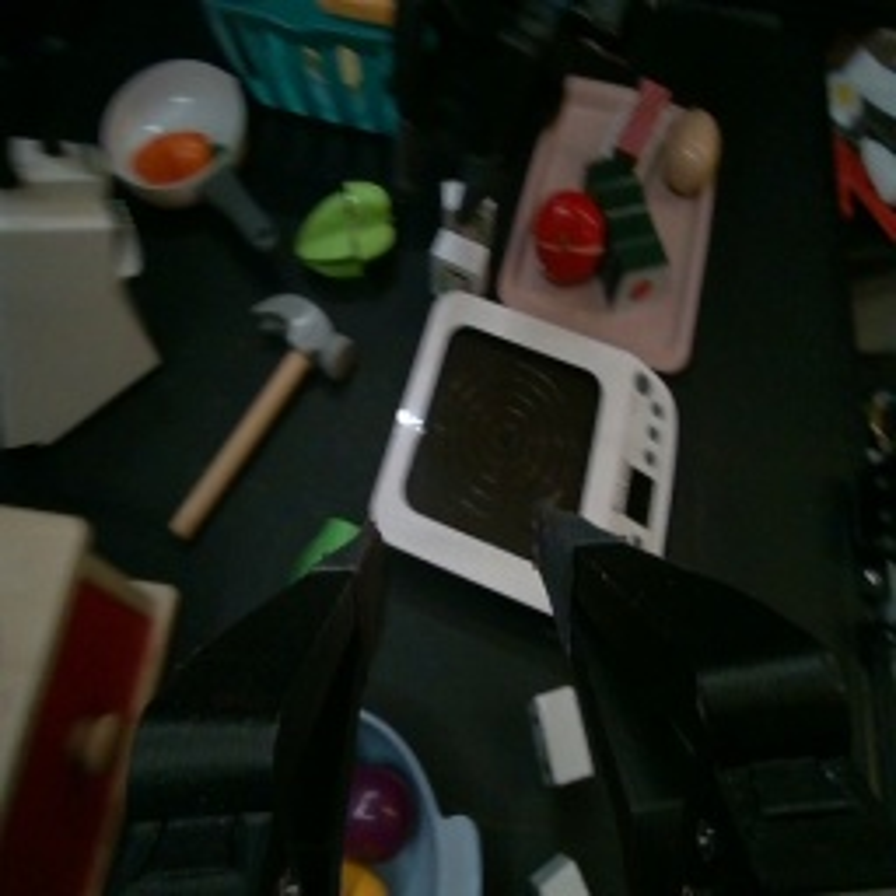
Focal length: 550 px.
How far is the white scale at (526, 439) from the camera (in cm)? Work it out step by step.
True span ≈ 18.3 cm
Edge pixels: (399, 410), (667, 514)
Span in pixels = sqrt((667 - 399)^2 + (514 - 410)^2) = 287 px
Depth = focal length * true span / span in pixels = 550 * 18.3 / 287 = 35.1 cm
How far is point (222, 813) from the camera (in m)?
0.070
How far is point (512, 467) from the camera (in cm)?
35.1
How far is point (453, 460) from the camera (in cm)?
35.2
